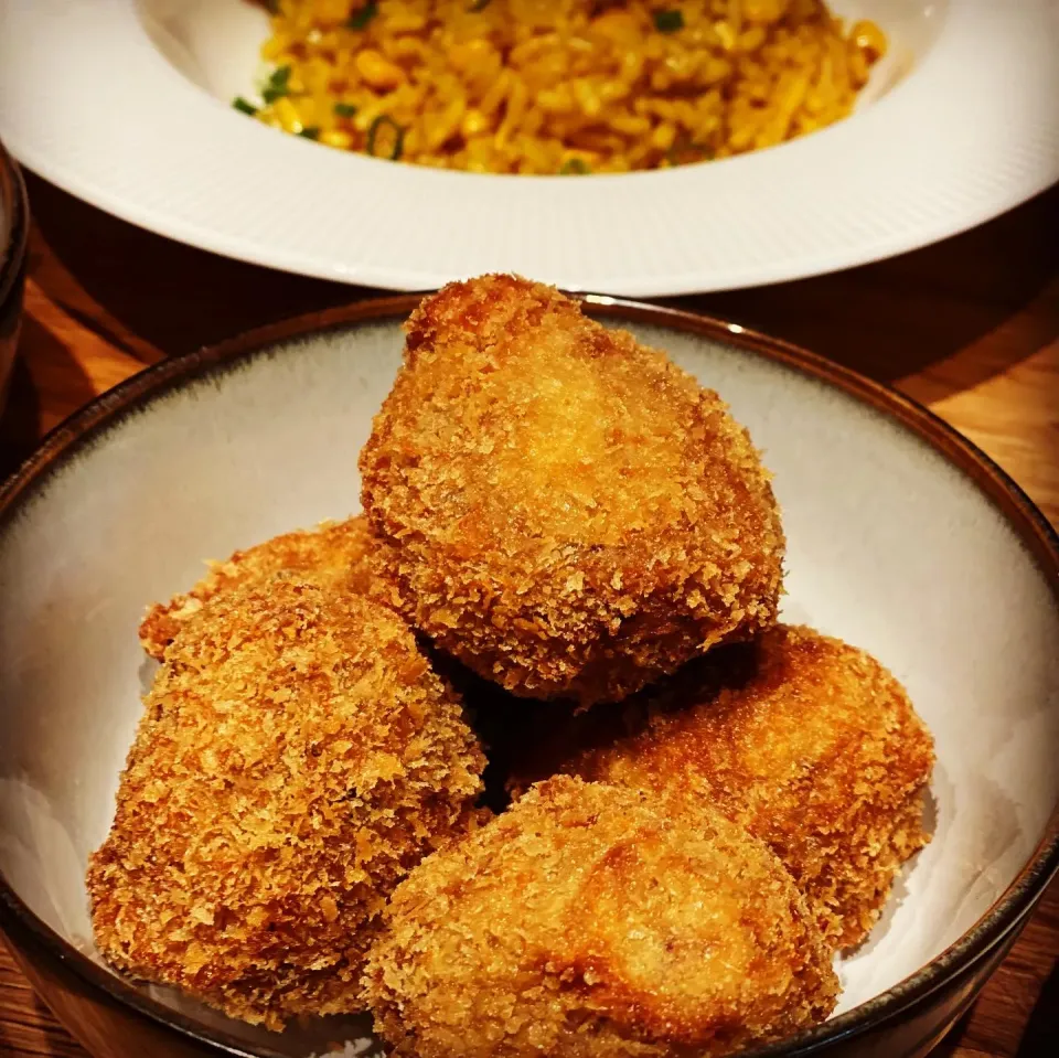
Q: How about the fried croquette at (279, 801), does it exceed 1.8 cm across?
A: yes
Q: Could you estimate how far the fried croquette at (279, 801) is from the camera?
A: 22.5 cm
